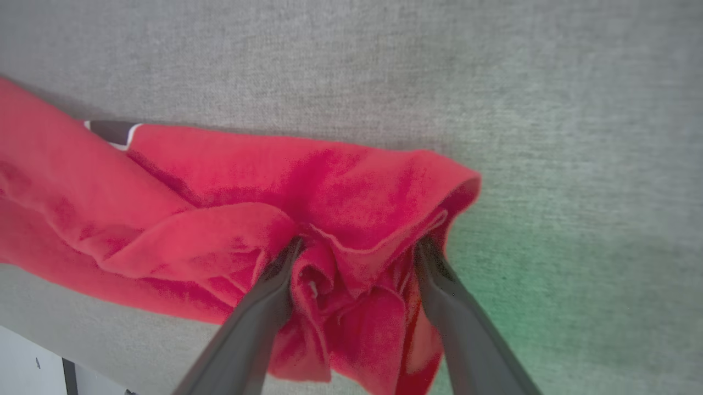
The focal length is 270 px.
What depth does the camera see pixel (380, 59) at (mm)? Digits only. 95
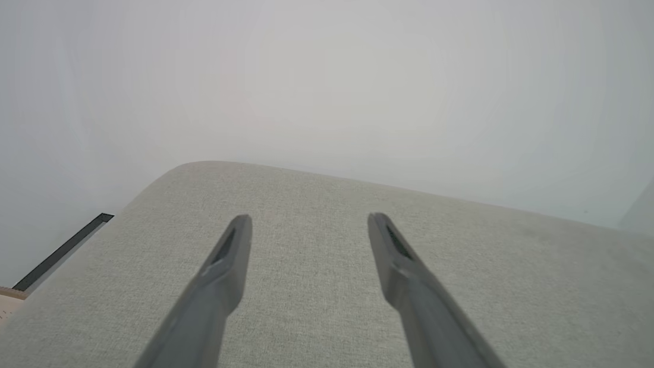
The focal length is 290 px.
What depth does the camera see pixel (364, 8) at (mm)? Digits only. 479
